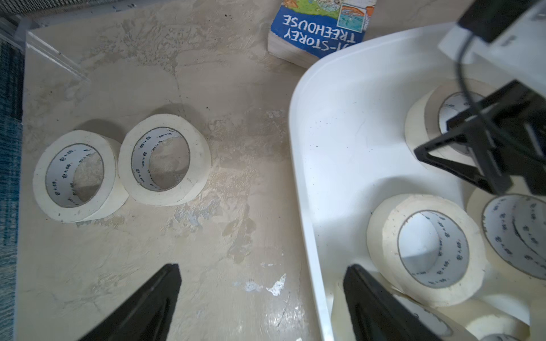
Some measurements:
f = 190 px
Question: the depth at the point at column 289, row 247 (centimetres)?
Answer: 26.0 cm.

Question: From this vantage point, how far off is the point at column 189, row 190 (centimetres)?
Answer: 24.1 cm.

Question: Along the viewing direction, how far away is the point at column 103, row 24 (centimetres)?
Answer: 31.8 cm.

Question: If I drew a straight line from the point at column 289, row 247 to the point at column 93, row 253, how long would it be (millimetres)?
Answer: 272 mm.

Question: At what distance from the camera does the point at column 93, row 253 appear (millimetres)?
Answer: 265 mm.

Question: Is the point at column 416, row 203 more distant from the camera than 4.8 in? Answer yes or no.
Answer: Yes.

